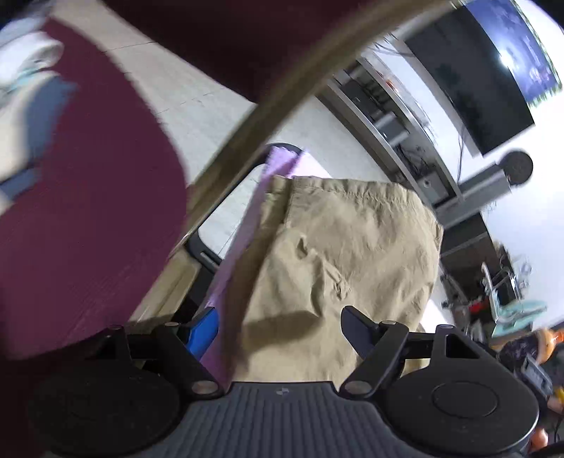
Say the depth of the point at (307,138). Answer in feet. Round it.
4 feet

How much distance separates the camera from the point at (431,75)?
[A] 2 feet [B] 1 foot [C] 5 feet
[C] 5 feet

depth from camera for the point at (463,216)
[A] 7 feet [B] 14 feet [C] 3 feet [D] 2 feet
[A] 7 feet

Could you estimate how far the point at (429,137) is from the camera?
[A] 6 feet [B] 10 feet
[A] 6 feet

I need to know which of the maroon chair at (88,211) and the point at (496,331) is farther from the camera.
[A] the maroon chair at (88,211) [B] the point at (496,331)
[B] the point at (496,331)

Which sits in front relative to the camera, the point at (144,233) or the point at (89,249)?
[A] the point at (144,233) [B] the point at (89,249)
[B] the point at (89,249)

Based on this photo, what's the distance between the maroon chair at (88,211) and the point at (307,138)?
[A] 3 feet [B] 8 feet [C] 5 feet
[C] 5 feet

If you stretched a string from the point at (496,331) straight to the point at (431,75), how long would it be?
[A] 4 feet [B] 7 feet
[B] 7 feet

